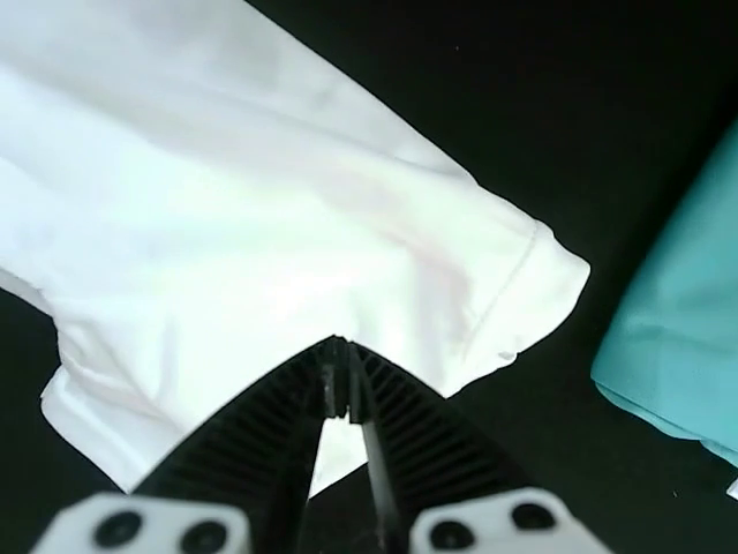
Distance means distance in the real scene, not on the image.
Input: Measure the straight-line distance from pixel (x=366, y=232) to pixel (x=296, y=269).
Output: 1.3 inches.
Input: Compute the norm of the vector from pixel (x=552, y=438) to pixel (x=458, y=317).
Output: 3.0 inches.
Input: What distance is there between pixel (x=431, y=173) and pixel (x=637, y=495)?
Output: 7.3 inches.
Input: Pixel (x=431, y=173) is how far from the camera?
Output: 8.1 inches.
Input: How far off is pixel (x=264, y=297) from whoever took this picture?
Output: 8.7 inches.
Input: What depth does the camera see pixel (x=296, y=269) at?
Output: 8.6 inches.
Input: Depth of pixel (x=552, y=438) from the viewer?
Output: 9.5 inches.
